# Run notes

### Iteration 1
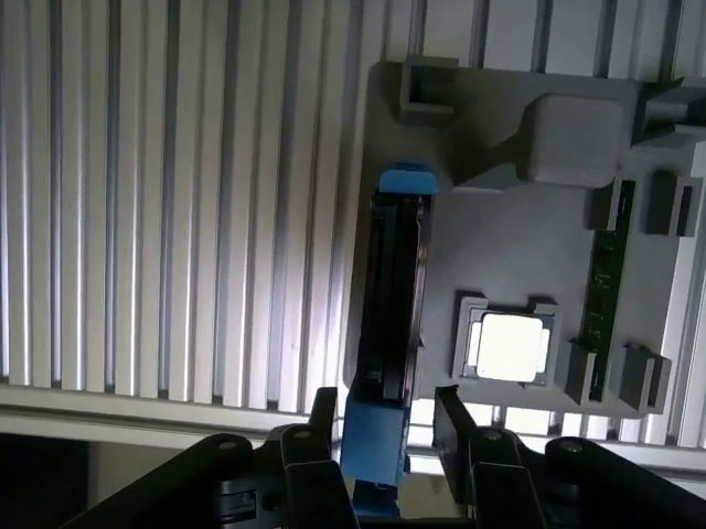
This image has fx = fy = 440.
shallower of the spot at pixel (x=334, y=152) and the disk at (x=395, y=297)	the disk at (x=395, y=297)
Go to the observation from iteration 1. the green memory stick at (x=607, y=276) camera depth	30.6 cm

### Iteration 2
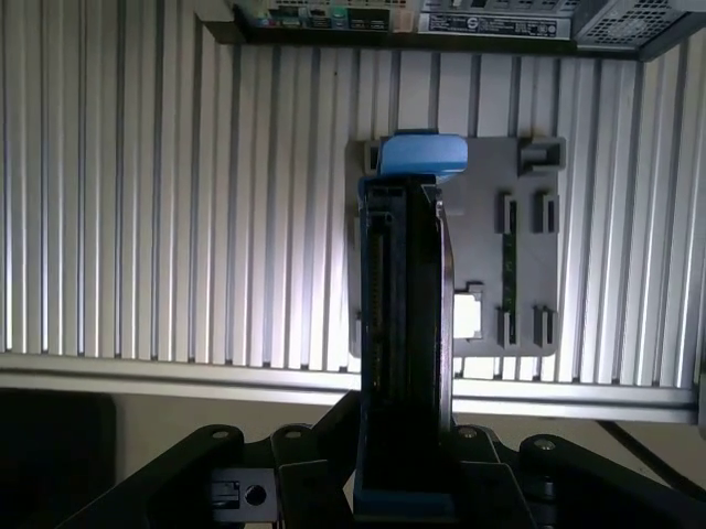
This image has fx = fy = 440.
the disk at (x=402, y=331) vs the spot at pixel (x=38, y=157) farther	the spot at pixel (x=38, y=157)
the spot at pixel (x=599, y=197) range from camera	45.0 cm
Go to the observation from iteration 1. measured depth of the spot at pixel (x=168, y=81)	30.9 cm

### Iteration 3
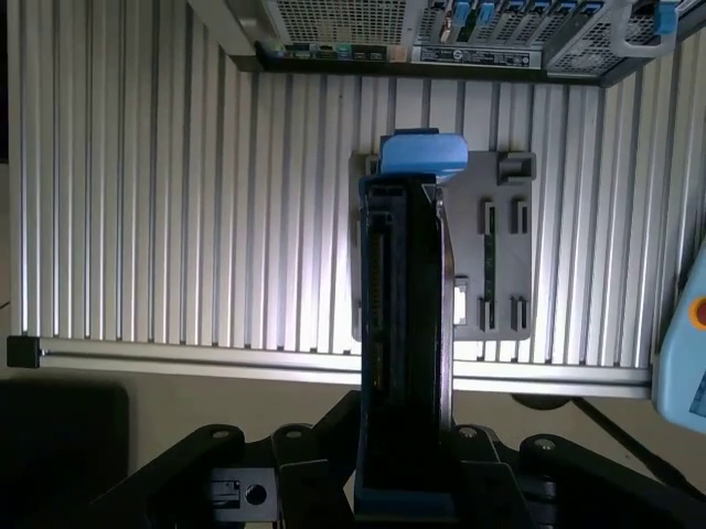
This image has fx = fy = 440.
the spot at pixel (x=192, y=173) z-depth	52.5 cm
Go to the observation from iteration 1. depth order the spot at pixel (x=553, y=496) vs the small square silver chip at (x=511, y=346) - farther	the small square silver chip at (x=511, y=346)
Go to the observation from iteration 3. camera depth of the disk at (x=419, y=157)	11.8 cm

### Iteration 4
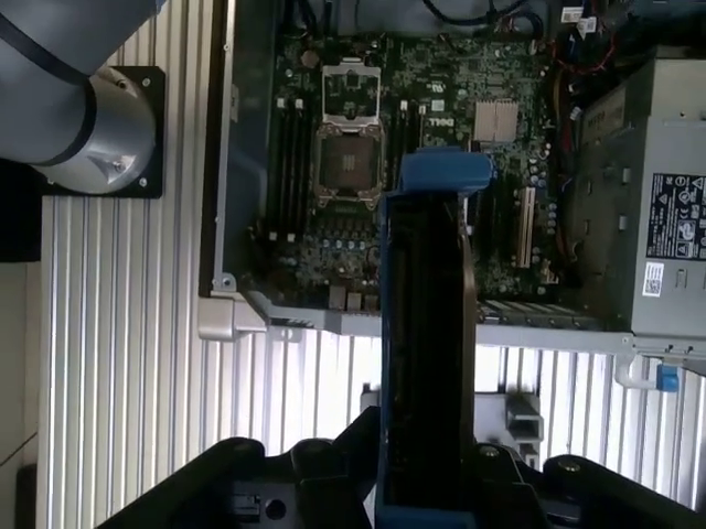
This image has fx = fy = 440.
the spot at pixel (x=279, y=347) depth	51.8 cm
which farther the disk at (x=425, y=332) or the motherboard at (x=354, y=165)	the motherboard
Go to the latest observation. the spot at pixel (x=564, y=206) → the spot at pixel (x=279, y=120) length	31.6 cm

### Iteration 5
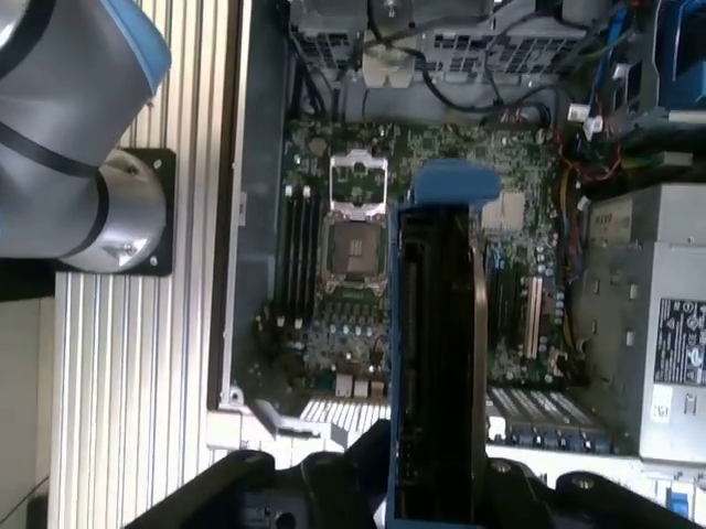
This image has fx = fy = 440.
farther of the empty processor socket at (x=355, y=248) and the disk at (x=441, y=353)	the empty processor socket
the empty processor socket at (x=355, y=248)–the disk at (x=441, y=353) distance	38.0 cm
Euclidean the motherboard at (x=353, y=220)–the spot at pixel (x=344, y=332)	12.3 cm
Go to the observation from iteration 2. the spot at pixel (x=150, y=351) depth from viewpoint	47.2 cm

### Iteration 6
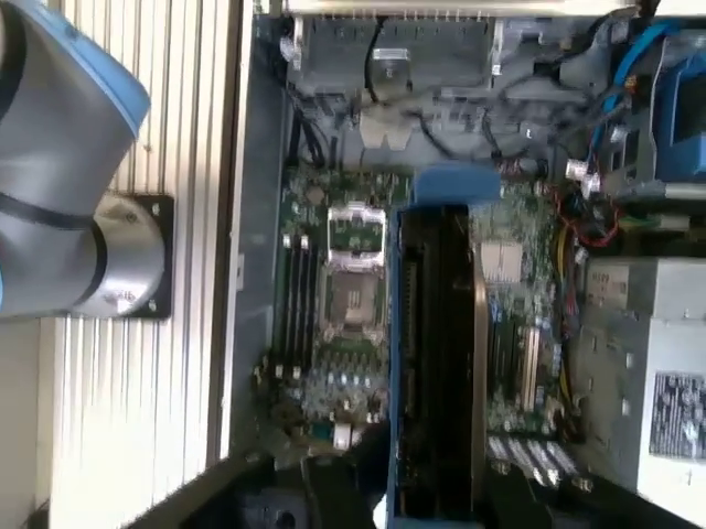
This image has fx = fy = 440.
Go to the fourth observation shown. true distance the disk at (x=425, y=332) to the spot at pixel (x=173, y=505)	7.0 cm
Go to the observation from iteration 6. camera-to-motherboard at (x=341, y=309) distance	49.5 cm
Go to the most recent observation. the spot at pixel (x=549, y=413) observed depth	45.5 cm
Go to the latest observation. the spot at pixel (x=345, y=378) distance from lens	48.7 cm
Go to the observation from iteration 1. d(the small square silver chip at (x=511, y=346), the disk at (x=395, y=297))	18.7 cm
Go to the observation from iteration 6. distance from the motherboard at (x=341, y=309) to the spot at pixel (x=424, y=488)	38.5 cm
